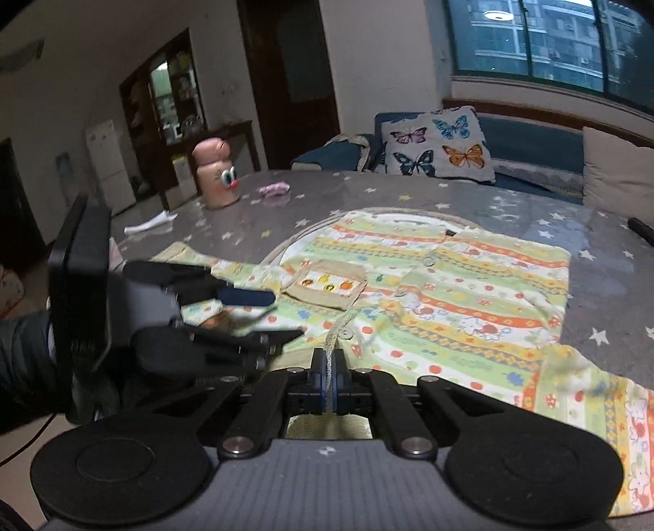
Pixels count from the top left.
Question: At what distance from the camera does point <394, 91> appear?
Answer: Approximately 1.759 meters.

Question: Which is closest to the camera between point <315, 227> and point <335, 48>?
Answer: Point <315, 227>.

Question: Estimate how far from the lens point <115, 85> is.
Answer: Approximately 3.069 meters.

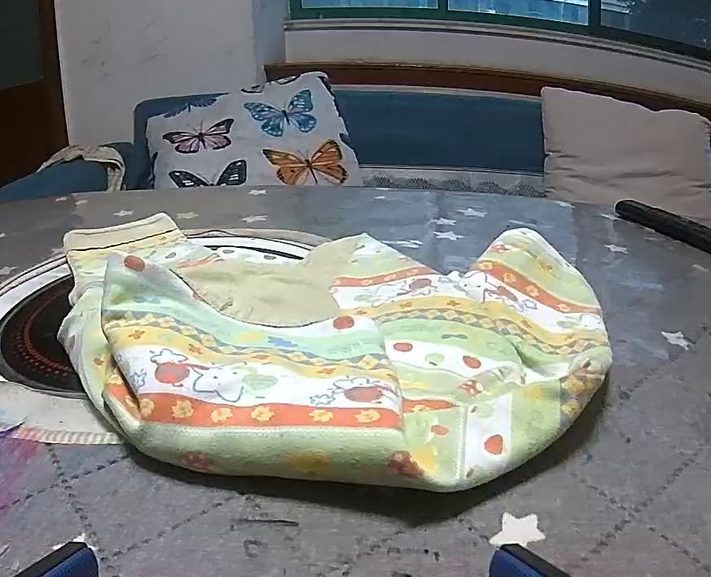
Question: At what distance from the camera does point <113, 85> appear?
Answer: Approximately 2.087 meters.

Question: Which is closest to the camera between point <84, 21> and point <387, 488>?
Answer: Point <387, 488>.

Question: Estimate how far from the lens point <636, 2> is.
Answer: Approximately 2.418 meters.

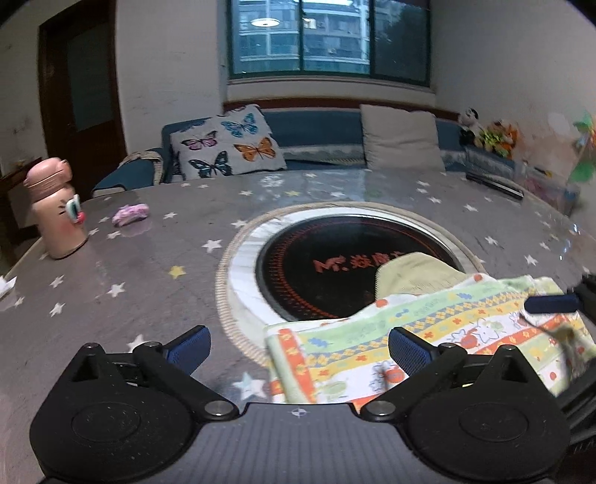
Question: At what distance from the camera does point <346, 88> appear?
Answer: Approximately 2.140 meters.

Question: Which is closest to the camera between point <175, 70> and point <197, 218>?
Answer: Point <197, 218>.

Question: Estimate how far from the lens point <206, 254> is.
Answer: Approximately 0.313 meters.

